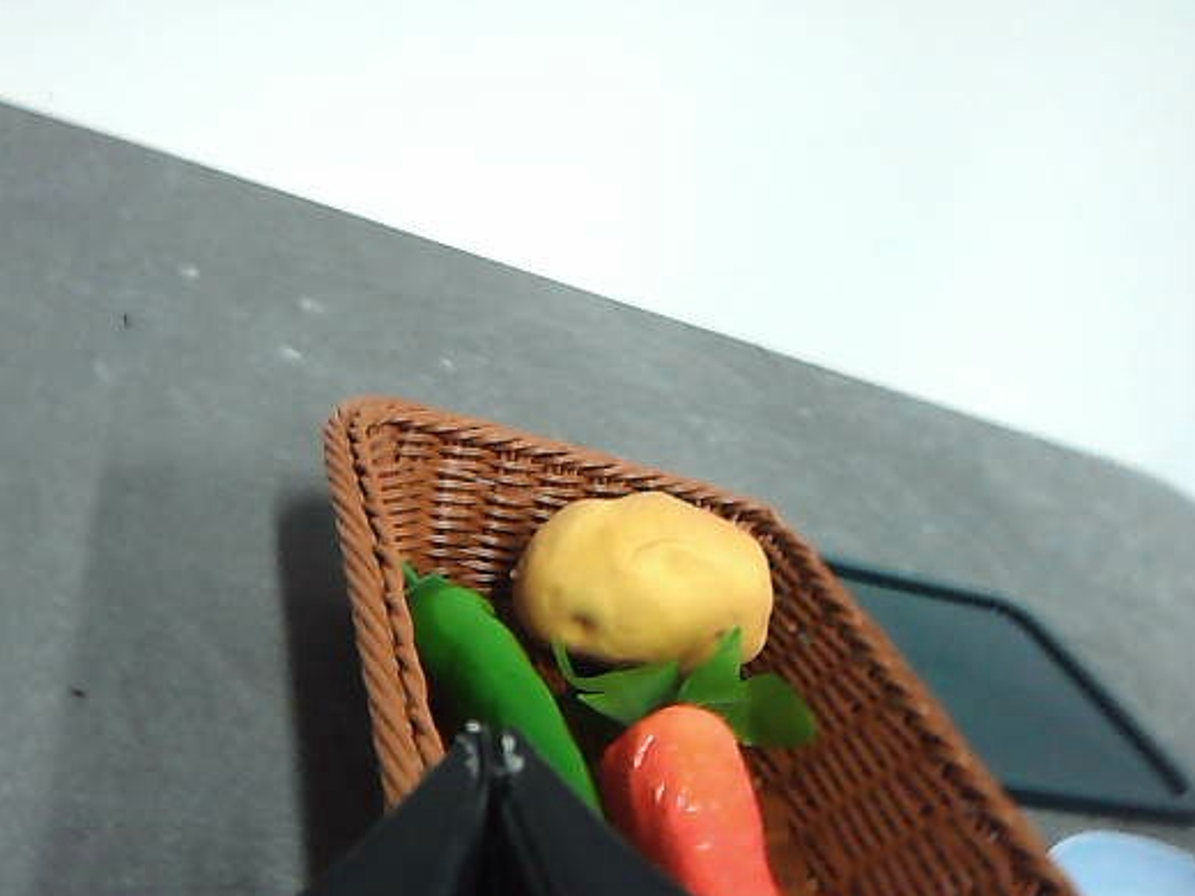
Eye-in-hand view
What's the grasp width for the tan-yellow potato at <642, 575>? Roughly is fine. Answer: 6cm
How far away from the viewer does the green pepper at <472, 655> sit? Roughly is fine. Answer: 30cm
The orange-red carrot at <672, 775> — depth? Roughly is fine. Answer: 28cm
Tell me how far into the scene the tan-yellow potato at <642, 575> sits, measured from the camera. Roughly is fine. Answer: 34cm
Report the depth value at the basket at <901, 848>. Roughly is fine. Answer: 31cm
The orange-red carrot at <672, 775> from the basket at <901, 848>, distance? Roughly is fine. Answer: 9cm
